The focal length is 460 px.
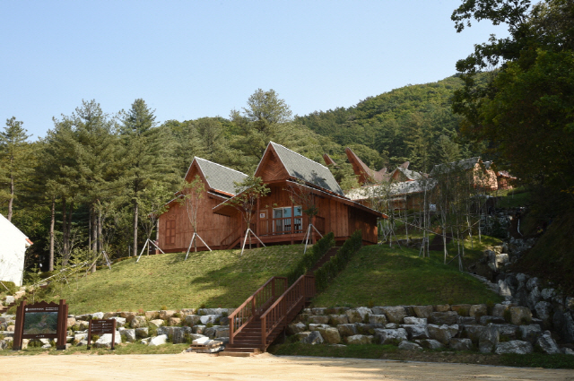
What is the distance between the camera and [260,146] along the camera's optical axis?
4444cm

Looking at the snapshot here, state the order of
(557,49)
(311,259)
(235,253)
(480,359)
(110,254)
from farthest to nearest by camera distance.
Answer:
(110,254) → (235,253) → (311,259) → (557,49) → (480,359)

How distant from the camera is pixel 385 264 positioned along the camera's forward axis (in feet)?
67.9

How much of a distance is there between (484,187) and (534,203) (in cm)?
305

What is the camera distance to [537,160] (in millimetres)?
15031

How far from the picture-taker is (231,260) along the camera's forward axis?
24.2 meters

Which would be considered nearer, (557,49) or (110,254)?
(557,49)

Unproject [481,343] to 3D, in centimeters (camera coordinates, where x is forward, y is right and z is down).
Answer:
(1268, 532, 420)

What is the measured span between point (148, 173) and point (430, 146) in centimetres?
4010

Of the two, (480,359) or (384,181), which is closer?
(480,359)

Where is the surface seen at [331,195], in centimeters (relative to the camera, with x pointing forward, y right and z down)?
(2645, 254, 31)

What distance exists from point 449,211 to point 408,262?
5.30 m

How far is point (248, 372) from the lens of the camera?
383 inches

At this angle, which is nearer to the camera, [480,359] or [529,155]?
[480,359]

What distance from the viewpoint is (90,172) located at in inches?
1310

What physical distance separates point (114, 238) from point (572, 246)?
1494 inches

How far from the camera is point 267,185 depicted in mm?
28453

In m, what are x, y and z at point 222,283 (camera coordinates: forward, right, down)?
(20.77, -2.88, 4.19)

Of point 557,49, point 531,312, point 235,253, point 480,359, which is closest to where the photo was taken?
point 480,359

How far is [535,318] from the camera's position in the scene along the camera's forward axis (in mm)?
13875

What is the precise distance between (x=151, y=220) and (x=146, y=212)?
806 millimetres

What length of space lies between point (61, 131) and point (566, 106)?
106 ft

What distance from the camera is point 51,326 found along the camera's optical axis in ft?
53.8
